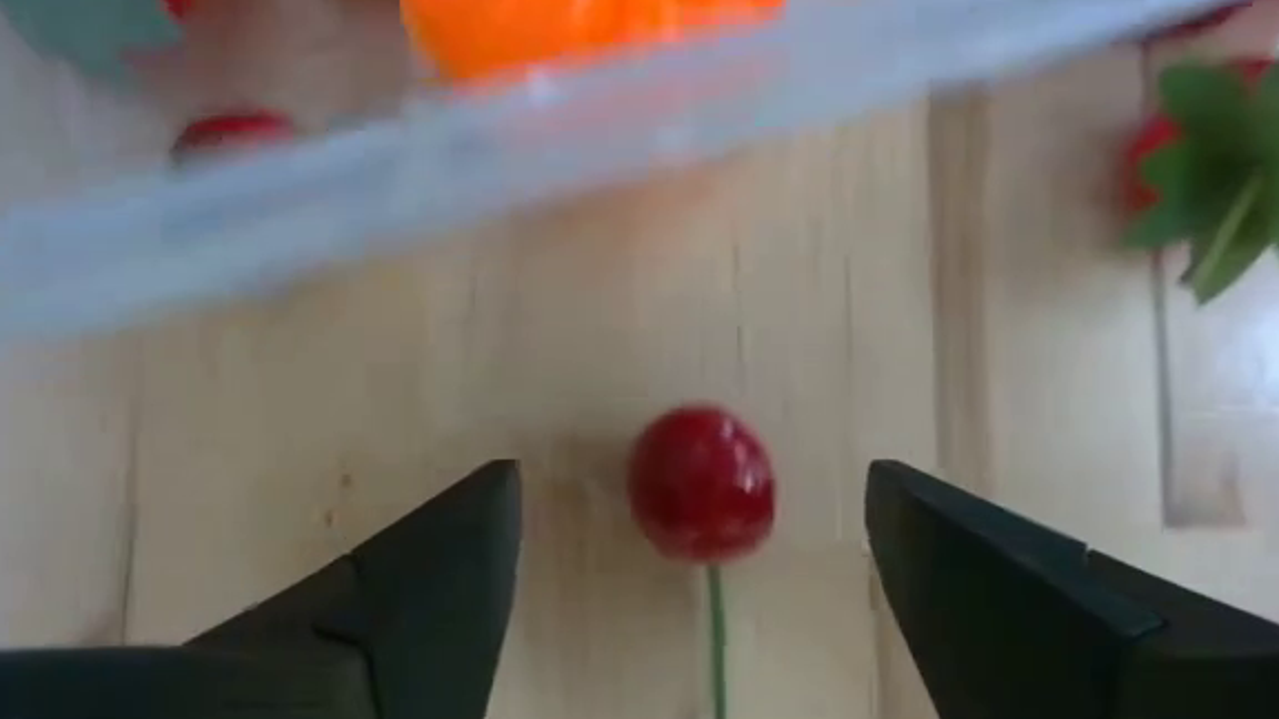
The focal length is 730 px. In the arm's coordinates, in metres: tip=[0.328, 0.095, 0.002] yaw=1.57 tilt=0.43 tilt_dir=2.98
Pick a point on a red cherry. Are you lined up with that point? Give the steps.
Red cherry: at (702, 482)
Where the gripper would land: (715, 490)
Gap right in the image ≈ -0.003 m
Gap up in the image ≈ 0.002 m
Image right, in the arm's axes = (cos(yaw), sin(yaw)) = (cos(1.57), sin(1.57)) = (0.001, 1.000)
Image up, in the arm's axes = (-sin(yaw), cos(yaw)) = (-1.000, 0.001)
Move = gap right * image right + gap up * image up = -0.003 * (0.001, 1.000) + 0.002 * (-1.000, 0.001) = (-0.002, -0.003) m
Target = tip + move = (0.328, 0.095) + (-0.002, -0.003) = (0.326, 0.092) m
Distance to move = sqrt((-0.002)^2 + (-0.003)^2) = 0.004 m
Lined up (within 0.02 m)? 0.004 < 0.02, so yes
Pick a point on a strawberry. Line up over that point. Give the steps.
Strawberry: at (1249, 152)
Where the gripper would land: (715, 490)
Gap right in the image ≈ 0.077 m
Gap up in the image ≈ 0.050 m
Image right, in the arm's axes = (cos(yaw), sin(yaw)) = (cos(1.57), sin(1.57)) = (0.001, 1.000)
Image up, in the arm's axes = (-sin(yaw), cos(yaw)) = (-1.000, 0.001)
Move = gap right * image right + gap up * image up = 0.077 * (0.001, 1.000) + 0.050 * (-1.000, 0.001) = (-0.050, 0.077) m
Target = tip + move = (0.328, 0.095) + (-0.050, 0.077) = (0.278, 0.172) m
Distance to move = sqrt((-0.050)^2 + 0.077^2) = 0.092 m
Lined up before the move (within 0.02 m)? 0.092 >= 0.02, so no
